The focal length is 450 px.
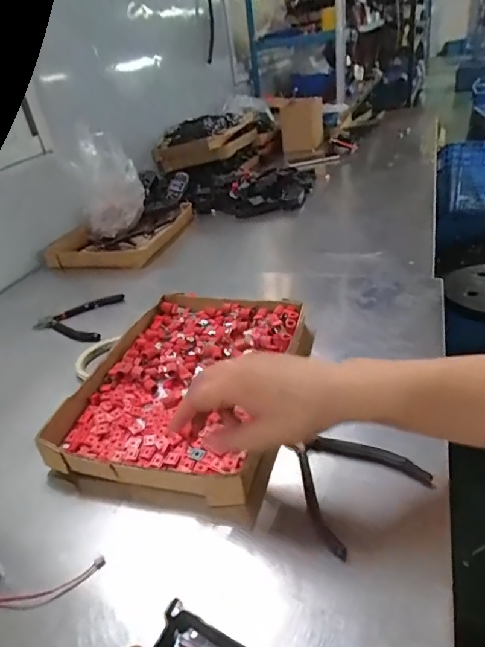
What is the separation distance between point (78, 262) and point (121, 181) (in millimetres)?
223

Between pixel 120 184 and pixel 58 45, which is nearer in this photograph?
pixel 120 184

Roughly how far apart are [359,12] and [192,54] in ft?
3.53

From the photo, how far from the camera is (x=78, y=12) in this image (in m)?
1.40

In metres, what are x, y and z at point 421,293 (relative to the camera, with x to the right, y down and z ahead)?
(0.263, -0.044, 0.665)

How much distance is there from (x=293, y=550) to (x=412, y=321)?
1.183ft

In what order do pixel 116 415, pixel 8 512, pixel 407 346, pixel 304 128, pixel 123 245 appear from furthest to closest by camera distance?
pixel 304 128, pixel 123 245, pixel 8 512, pixel 407 346, pixel 116 415

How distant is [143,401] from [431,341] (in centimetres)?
36.4

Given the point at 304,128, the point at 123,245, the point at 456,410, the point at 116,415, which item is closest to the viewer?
the point at 456,410

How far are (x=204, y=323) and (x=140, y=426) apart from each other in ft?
0.65

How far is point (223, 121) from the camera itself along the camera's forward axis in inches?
54.60

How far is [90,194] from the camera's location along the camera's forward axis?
1.04 m

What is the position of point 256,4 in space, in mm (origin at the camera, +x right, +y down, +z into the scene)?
(58, -1371, 1947)

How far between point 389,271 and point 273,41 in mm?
1864

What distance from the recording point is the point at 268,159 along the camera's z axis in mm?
1573

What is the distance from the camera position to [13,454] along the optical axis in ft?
2.23

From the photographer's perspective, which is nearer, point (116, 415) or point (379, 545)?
point (379, 545)

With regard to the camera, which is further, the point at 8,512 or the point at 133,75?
the point at 133,75

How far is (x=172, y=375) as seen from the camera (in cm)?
56.0

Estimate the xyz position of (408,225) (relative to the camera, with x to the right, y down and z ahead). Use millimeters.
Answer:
(543, -322, 1486)

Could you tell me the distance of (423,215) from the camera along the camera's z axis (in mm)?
1466

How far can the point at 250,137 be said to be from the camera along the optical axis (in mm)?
1492

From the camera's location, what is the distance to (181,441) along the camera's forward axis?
18.74 inches
